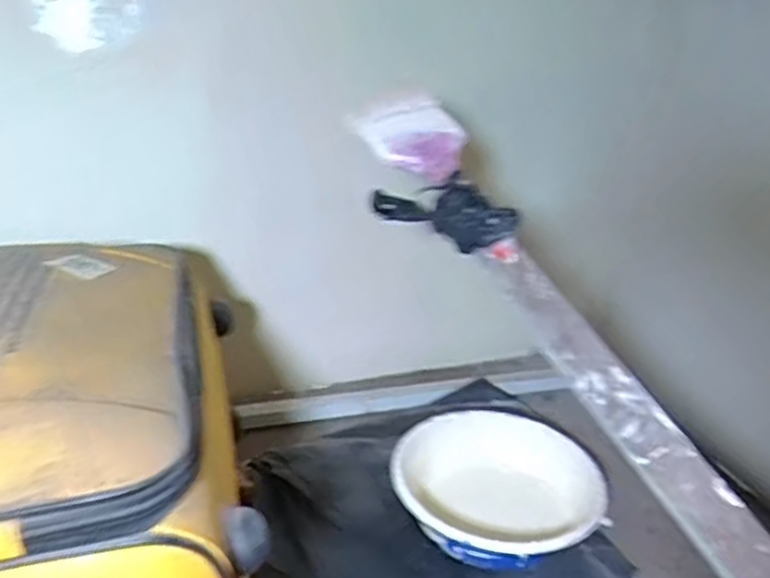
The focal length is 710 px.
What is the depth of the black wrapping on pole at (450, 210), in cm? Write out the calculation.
Opposite edges: (376, 189), (499, 241)
Actual size: about 9.9 cm
Size in the image = sqrt((499 - 376)^2 + (241 - 189)^2) = 134 px
Depth = focal length * actual size / size in the image = 710 * 9.9 / 134 = 52.5 cm
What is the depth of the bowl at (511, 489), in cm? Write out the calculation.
Opposite edges: (393, 489), (608, 489)
Actual size: about 21.7 cm
Size in the image = 608 - 393 = 215 px
Depth = focal length * actual size / size in the image = 710 * 21.7 / 215 = 71.7 cm
